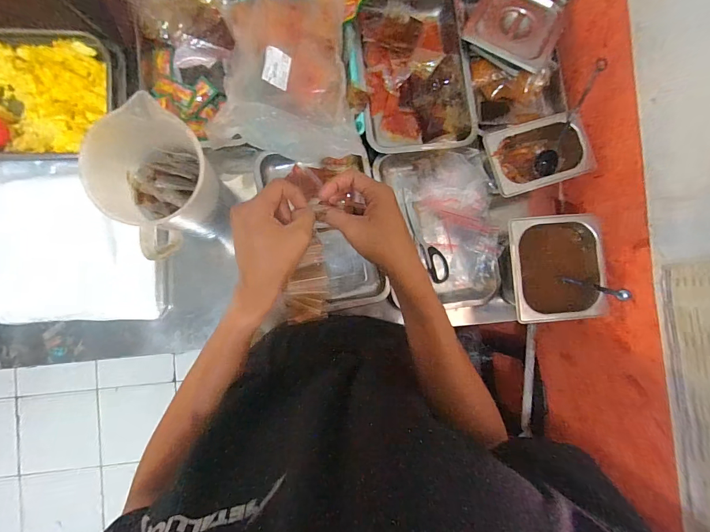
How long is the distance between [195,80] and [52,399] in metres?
1.44

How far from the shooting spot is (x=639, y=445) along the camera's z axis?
1.983 feet

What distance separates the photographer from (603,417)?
675 mm

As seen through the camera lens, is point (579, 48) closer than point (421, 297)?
No

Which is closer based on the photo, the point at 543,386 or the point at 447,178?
the point at 447,178

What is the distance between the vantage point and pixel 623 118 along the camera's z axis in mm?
597

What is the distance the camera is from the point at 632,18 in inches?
22.15

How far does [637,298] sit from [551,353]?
0.827 ft

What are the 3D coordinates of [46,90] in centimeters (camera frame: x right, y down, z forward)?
(-49.8, -28.2, 57.1)

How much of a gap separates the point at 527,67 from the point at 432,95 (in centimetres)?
16.3

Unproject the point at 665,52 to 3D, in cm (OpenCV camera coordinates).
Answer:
(43.5, -29.8, 52.0)

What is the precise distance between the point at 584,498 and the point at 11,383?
5.978 ft

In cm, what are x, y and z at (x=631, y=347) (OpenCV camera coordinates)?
(46.3, 13.8, 60.7)

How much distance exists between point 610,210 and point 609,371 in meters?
0.29

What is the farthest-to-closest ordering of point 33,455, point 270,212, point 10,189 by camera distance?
point 33,455 → point 10,189 → point 270,212

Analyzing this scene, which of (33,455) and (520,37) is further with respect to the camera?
(33,455)

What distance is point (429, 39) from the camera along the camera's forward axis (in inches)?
26.28

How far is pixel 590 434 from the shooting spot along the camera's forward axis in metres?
0.70

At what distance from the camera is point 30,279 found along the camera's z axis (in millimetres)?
591

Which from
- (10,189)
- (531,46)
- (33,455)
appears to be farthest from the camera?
(33,455)

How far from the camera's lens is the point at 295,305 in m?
0.60

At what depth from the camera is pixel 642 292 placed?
0.58 metres

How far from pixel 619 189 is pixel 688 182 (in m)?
0.11
